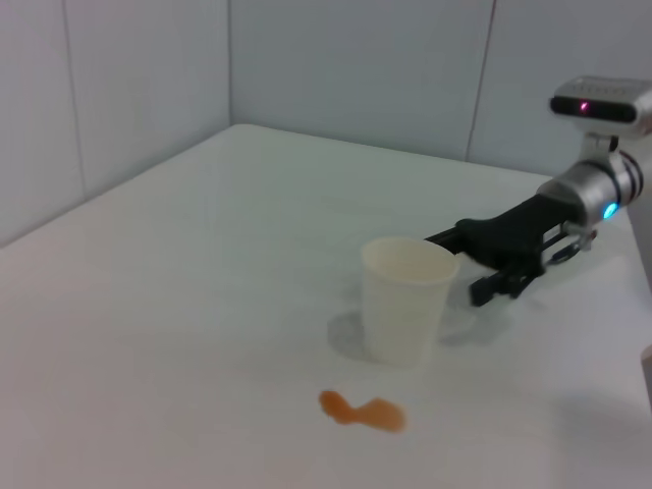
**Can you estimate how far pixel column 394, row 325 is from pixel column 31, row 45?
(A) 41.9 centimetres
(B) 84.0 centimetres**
(A)

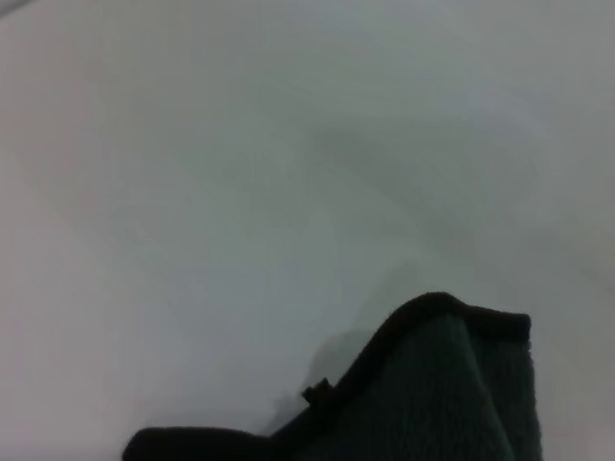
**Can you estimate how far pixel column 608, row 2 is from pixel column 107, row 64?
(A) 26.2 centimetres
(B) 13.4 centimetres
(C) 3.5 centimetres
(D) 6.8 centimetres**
(A)

